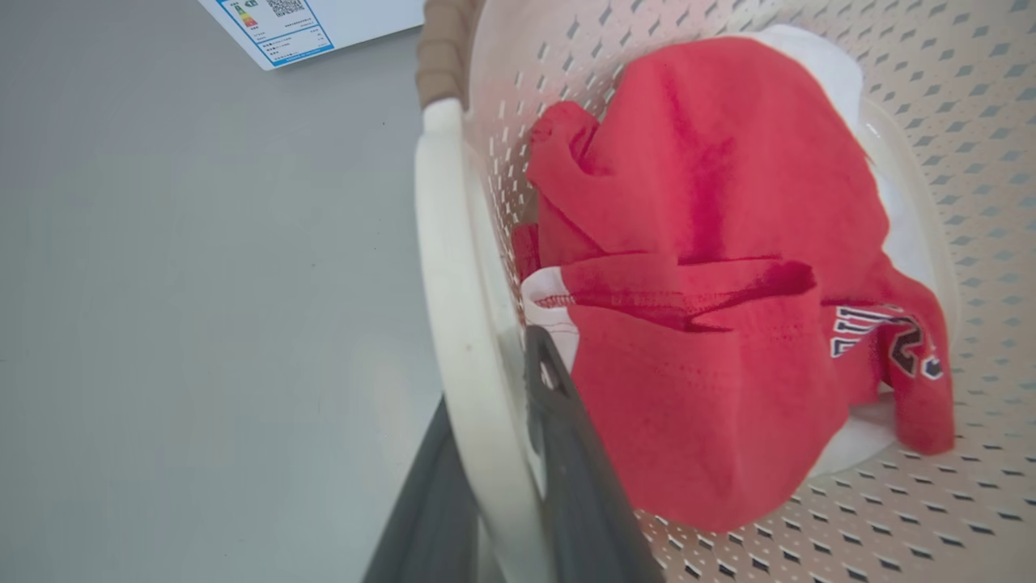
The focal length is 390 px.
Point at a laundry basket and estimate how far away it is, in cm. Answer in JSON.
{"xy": [911, 519], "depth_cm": 15.0}
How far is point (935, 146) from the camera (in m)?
0.19
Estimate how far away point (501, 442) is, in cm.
6.4
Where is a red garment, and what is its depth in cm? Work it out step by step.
Location: (710, 231)
Endpoints: (624, 72), (813, 462)
Size in the image = √((813 - 624)² + (462 - 72)²) = 433 px
Real size ≈ 17.3 cm
Distance from the camera = focal length × real size / size in the image = 390 × 17.3 / 433 = 15.6 cm
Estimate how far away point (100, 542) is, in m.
0.21
